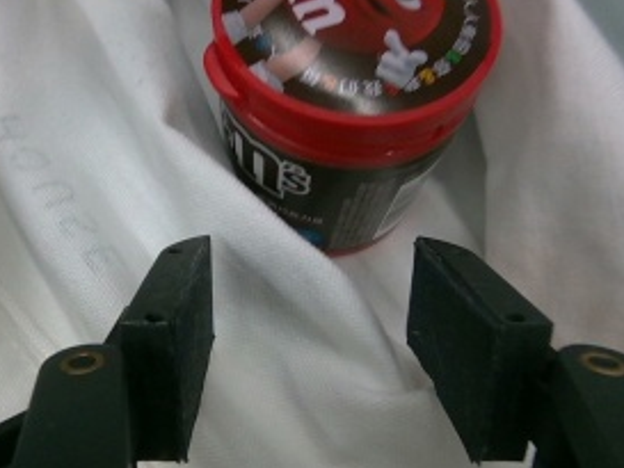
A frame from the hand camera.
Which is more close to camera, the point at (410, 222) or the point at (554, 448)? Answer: the point at (554, 448)
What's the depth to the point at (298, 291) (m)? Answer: 0.090 m
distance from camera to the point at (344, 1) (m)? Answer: 0.106 m
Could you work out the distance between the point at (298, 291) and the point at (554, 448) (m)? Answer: 0.045 m
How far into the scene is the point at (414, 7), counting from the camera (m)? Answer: 0.108 m
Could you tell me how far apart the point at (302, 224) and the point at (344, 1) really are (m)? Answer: 0.058 m
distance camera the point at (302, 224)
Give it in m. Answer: 0.139 m
